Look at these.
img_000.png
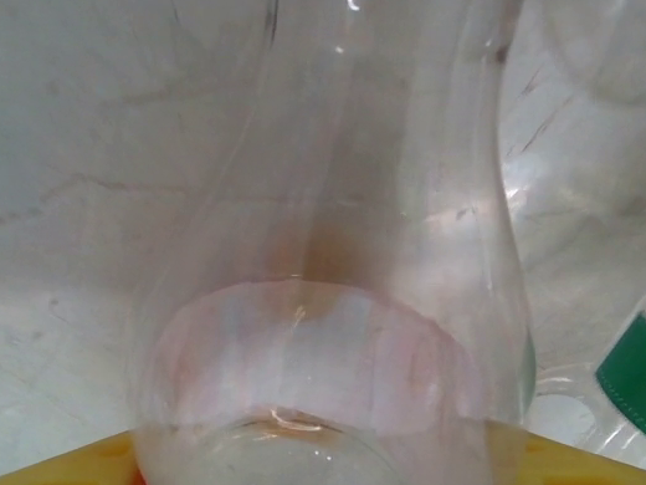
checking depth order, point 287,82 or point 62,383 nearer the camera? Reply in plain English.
Should be point 287,82.
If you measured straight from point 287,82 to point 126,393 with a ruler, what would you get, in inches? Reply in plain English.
It comes to 3.5 inches.
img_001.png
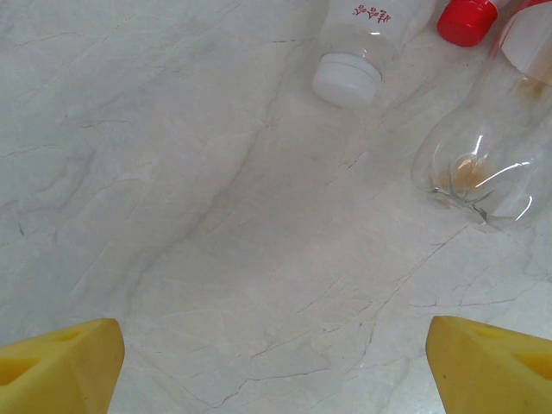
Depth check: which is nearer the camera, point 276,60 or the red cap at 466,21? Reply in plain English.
It's the red cap at 466,21.
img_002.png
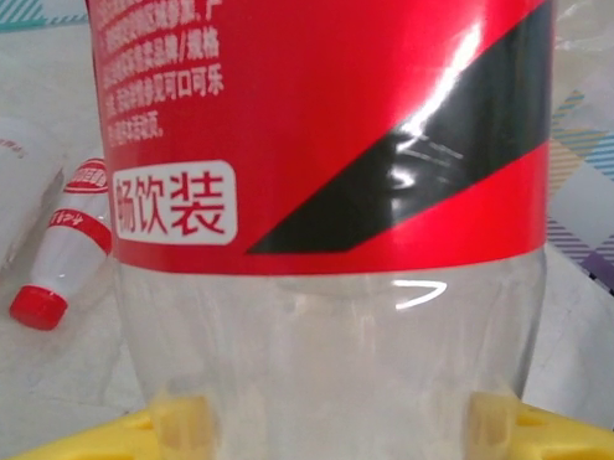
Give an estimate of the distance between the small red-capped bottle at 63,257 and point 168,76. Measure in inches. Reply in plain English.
I'd say 12.0 inches.
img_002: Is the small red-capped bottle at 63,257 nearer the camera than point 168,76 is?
no
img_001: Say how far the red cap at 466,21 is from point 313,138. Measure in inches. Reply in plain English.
Looks like 4.6 inches.
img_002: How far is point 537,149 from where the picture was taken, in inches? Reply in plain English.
It's 2.7 inches away.
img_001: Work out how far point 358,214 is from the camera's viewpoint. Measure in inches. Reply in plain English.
9.3 inches, roughly.
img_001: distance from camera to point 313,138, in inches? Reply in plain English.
Roughly 9.8 inches.
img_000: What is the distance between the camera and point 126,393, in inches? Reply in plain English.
4.9 inches or so.
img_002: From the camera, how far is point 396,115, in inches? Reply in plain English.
I'd say 2.3 inches.
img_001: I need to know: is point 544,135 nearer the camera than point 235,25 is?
yes
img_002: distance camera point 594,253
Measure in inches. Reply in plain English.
About 24.5 inches.
